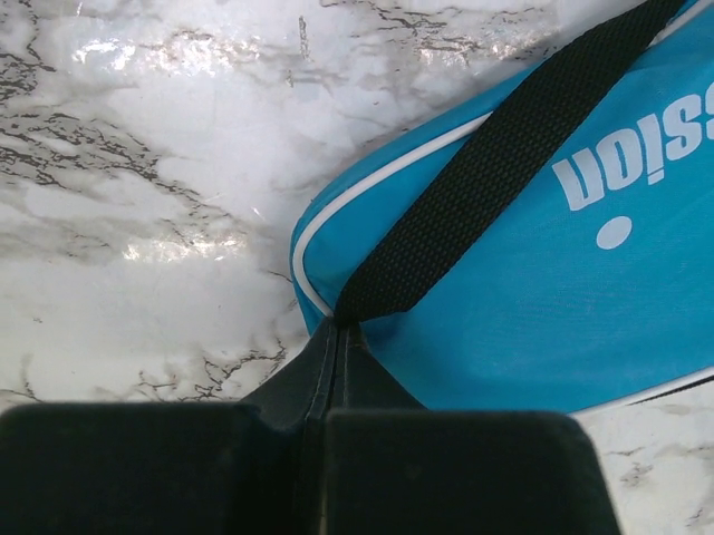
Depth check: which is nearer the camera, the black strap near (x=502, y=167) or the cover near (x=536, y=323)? black strap
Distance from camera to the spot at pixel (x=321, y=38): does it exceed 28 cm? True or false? False.
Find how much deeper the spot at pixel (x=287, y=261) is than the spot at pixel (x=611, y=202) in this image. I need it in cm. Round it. 2
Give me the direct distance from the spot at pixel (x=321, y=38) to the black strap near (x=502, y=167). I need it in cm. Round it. 6
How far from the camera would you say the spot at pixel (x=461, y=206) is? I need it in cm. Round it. 13
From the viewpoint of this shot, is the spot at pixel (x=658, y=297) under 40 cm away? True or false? True.
